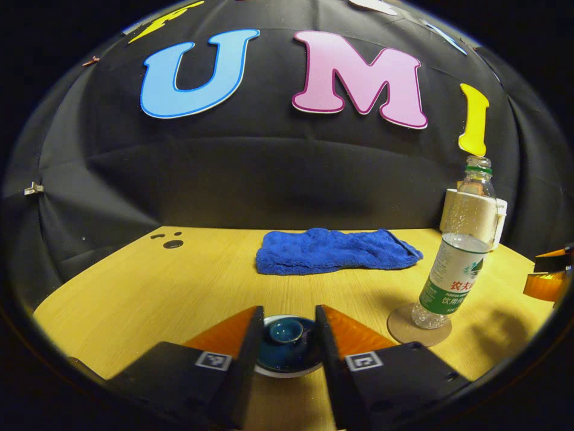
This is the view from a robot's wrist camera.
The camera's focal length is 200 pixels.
Question: Give the 3D distance separating the spot at [392, 182] and the coaster at [403, 328]. Answer in cm.
Answer: 40.1

Question: Find how much deeper the spot at [173, 313] is than the lid at [288, 350] in this image. Answer in cm.
Answer: 8.9

Question: distance camera the coaster at [403, 328]
Answer in cm.
Answer: 16.1

Question: farther from camera: the spot at [424, 296] or the spot at [397, 138]?
Answer: spot at [397, 138]

Question: Of the spot at [165, 253] and the spot at [392, 182], which lies nearer to the camera?
Answer: spot at [165, 253]

Question: Tell me how far it is between the spot at [200, 208] and the lid at [288, 350]. Answer in cm.
Answer: 47.1

